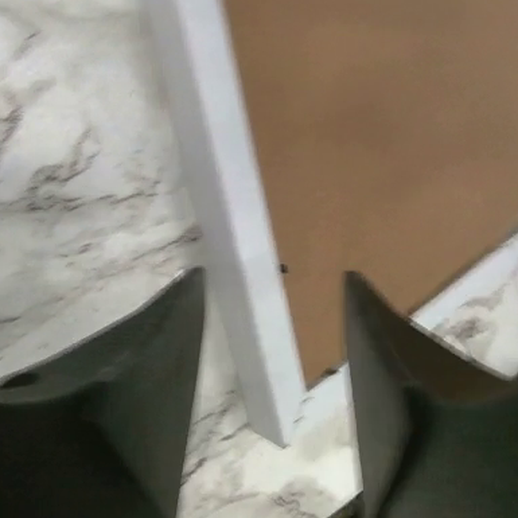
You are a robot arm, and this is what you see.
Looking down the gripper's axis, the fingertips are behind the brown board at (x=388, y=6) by 170 mm.
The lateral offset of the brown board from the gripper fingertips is 53 mm right.
